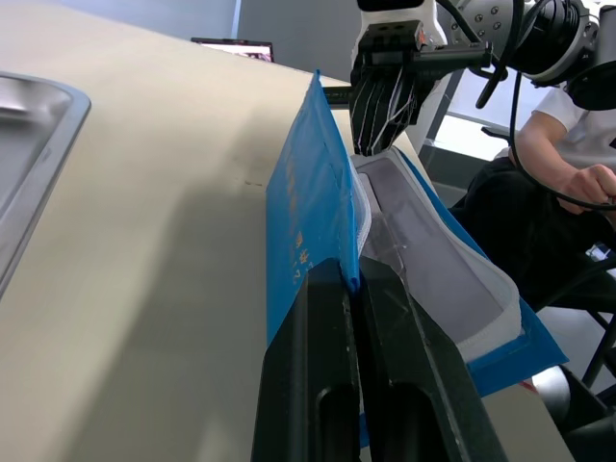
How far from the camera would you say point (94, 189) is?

About 8.6 inches from the camera.

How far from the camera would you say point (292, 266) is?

About 5.9 inches from the camera.

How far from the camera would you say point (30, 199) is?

About 6.9 inches from the camera.

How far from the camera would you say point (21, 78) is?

About 10.5 inches from the camera.

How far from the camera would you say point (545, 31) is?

About 11.1 inches from the camera.

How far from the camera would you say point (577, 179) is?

About 30.3 inches from the camera.

